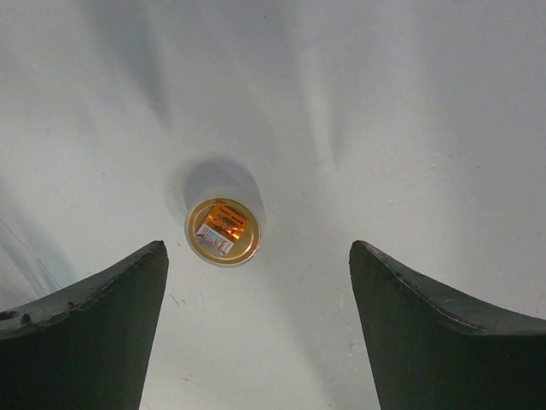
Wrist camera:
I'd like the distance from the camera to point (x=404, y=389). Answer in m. It's roughly 0.095 m from the lens.
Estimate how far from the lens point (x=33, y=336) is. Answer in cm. I'd say 6.1 cm.
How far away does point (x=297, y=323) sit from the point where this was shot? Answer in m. The depth is 0.210 m.
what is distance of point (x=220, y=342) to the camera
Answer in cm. 22.2 cm from the camera.
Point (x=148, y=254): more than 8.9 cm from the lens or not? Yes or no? yes
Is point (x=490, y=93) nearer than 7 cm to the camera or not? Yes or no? no
